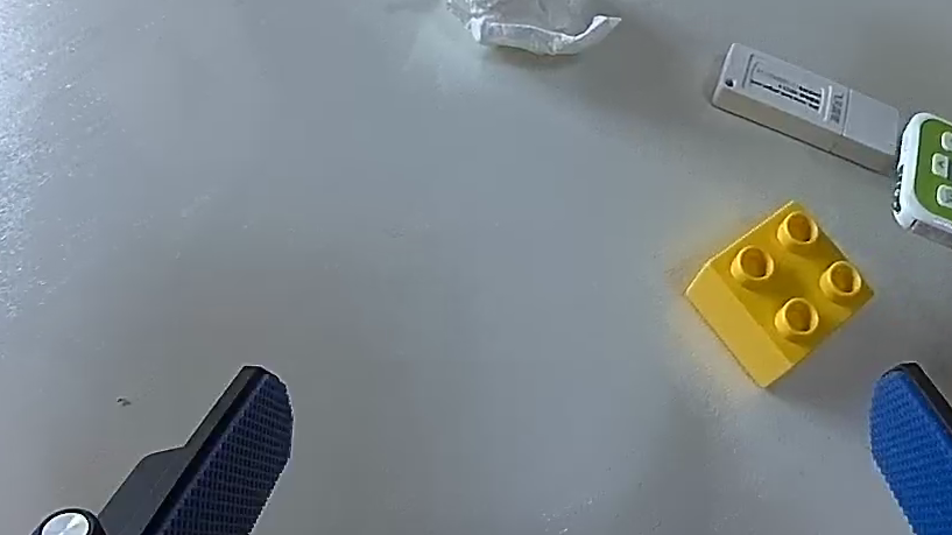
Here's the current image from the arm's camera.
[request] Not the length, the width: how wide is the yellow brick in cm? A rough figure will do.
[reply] 4 cm
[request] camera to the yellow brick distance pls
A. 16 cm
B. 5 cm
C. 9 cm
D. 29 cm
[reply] A
